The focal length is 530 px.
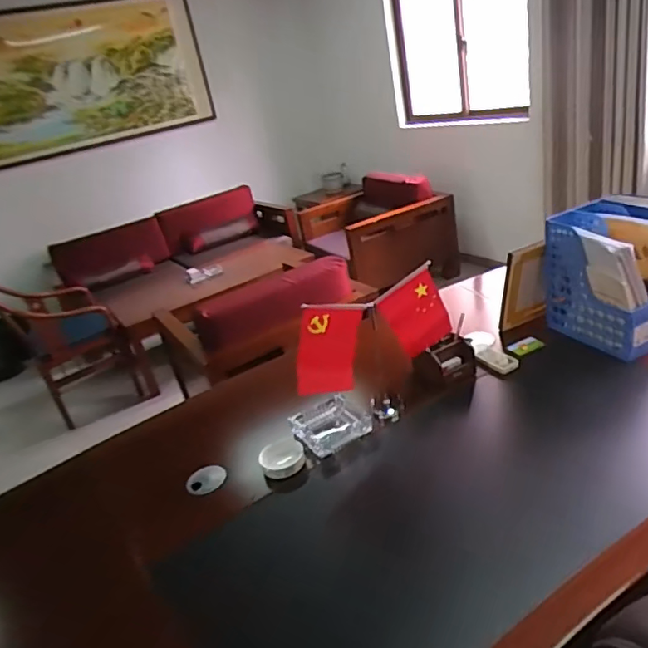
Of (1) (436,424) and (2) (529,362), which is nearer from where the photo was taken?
(1) (436,424)

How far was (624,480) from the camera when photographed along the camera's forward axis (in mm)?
1300

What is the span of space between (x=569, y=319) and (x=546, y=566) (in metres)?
0.629

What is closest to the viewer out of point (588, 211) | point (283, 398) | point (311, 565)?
point (311, 565)

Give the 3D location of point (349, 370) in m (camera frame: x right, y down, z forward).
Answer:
(0.058, 0.106, 1.228)

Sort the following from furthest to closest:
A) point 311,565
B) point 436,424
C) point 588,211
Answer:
point 588,211, point 436,424, point 311,565

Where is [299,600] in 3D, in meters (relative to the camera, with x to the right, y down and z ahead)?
(-0.050, 0.567, 1.093)

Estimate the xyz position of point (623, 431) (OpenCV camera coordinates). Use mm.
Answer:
(736, 264, 1308)

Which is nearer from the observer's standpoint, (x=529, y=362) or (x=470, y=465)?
(x=470, y=465)

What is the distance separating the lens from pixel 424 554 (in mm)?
1228

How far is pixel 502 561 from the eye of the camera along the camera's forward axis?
127.1 cm

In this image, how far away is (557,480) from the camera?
1317 mm

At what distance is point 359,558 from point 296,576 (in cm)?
15.2

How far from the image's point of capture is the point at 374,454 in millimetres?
1165

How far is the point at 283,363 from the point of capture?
1.748 m

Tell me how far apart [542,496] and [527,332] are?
42.4 cm

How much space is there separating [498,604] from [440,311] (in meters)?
0.705

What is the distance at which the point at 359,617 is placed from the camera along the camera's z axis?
115.5cm

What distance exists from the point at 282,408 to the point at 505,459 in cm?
76.7

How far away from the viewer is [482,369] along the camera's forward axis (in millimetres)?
1328

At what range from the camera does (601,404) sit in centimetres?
132.2

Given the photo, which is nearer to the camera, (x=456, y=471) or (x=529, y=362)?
(x=456, y=471)

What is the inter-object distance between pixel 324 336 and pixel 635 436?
81.4 centimetres
